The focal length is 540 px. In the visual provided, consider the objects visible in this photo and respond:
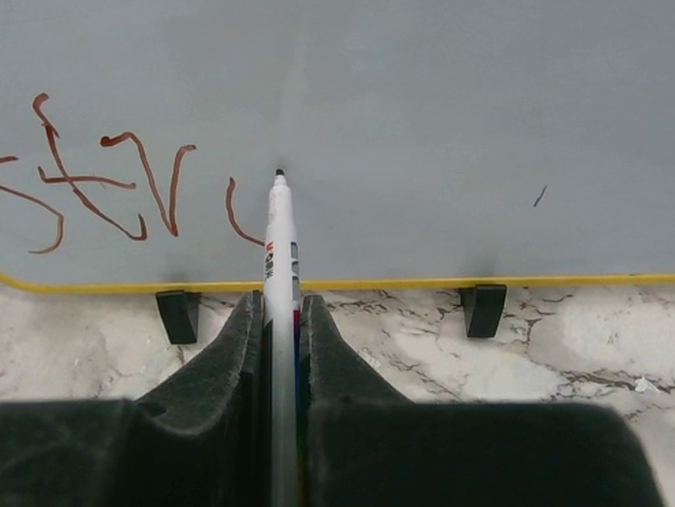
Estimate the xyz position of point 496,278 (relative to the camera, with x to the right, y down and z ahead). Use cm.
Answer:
(6.8, 1.0, 23.2)

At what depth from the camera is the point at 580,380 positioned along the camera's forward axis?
24.7 centimetres

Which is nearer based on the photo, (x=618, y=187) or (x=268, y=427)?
(x=268, y=427)

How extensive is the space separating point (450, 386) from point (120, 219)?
16.1 cm

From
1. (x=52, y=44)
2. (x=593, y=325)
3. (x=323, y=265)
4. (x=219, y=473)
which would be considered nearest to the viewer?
(x=219, y=473)

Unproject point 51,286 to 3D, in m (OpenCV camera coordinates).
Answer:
(-0.137, 0.016, 0.249)

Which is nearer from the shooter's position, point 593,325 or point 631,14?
point 631,14

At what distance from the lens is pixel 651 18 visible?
0.154 meters

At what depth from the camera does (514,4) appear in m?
0.144

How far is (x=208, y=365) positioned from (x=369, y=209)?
118 mm

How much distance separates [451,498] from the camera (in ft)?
0.103

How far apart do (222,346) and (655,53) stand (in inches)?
6.06

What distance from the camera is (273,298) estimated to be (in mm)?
140

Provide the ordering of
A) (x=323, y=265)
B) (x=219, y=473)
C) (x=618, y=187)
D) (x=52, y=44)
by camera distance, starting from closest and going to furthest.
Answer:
1. (x=219, y=473)
2. (x=52, y=44)
3. (x=618, y=187)
4. (x=323, y=265)

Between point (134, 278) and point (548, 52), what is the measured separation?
0.190 m

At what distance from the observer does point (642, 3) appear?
14.9 cm

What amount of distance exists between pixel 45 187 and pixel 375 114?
128 mm

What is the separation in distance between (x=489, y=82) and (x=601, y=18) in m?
0.034

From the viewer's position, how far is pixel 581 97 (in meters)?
0.171

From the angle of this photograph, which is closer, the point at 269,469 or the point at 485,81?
the point at 269,469

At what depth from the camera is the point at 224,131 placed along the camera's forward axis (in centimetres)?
17.5

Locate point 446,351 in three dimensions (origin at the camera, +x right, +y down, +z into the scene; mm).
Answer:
(50, 46, 254)

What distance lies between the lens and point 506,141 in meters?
0.179
